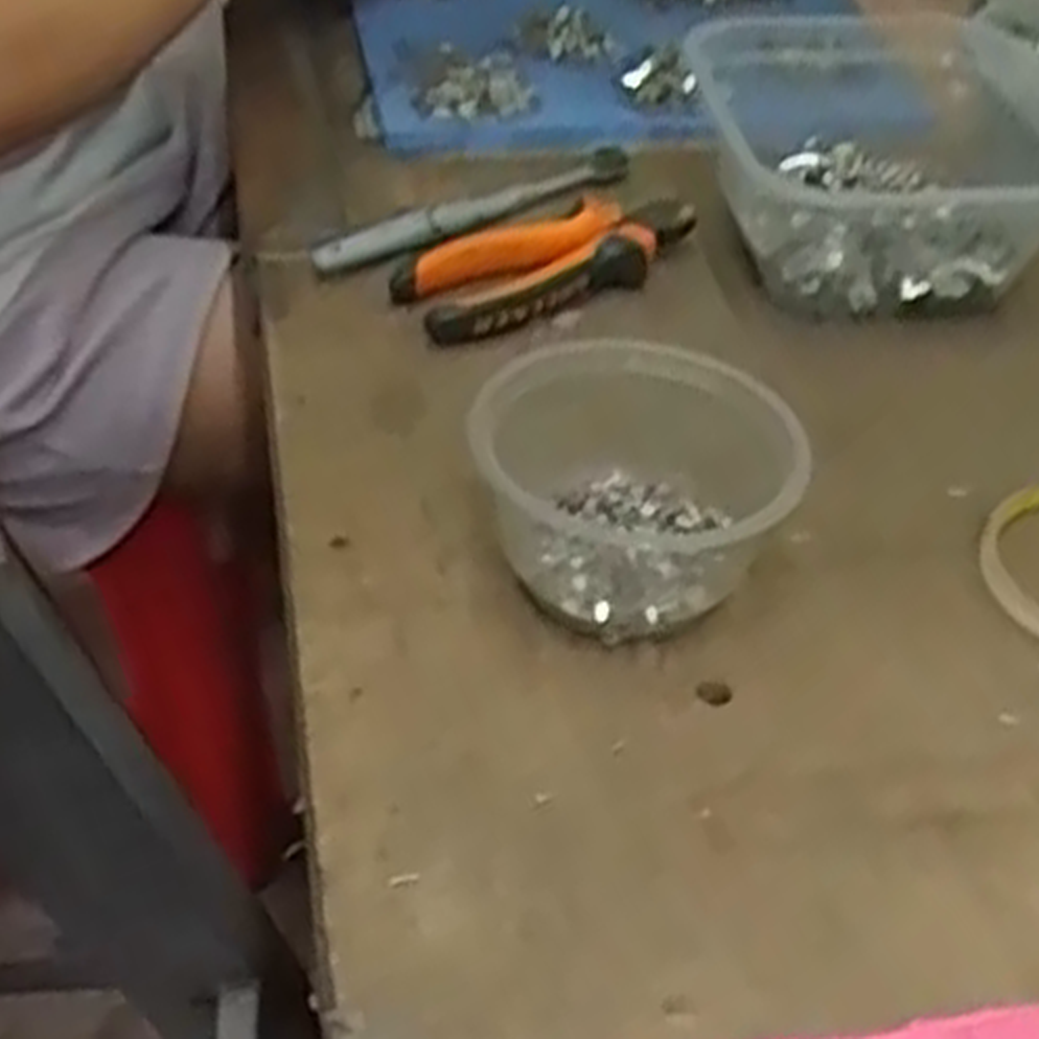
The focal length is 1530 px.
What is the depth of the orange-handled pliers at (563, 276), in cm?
70.1
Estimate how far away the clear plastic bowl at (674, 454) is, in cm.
54.4
